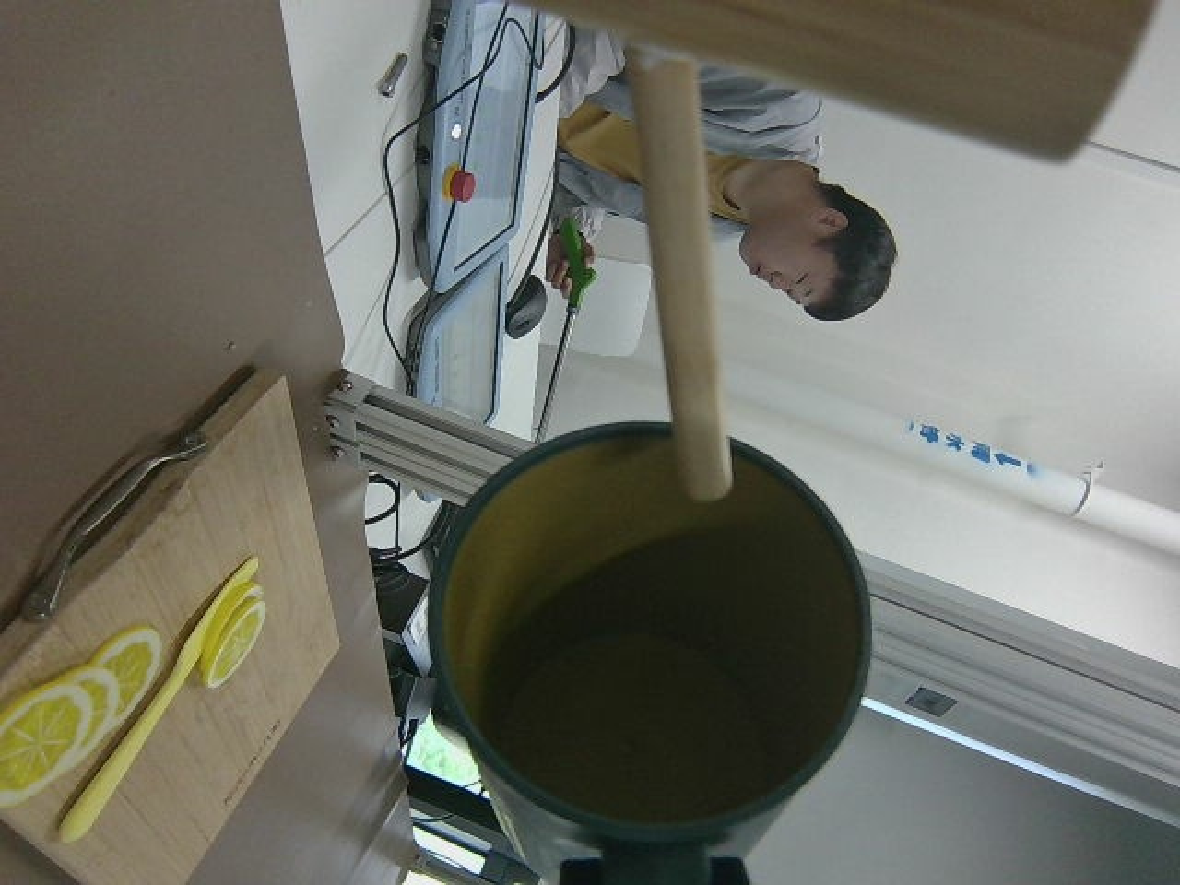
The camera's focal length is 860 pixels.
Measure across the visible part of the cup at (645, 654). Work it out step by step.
Actual size ~ 7.5 cm
Endpoints: (434, 654), (869, 654)
Apparent size = 869 - 434 = 435 px
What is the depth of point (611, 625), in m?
0.220
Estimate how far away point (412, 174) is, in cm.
83.1
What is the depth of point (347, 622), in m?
0.786
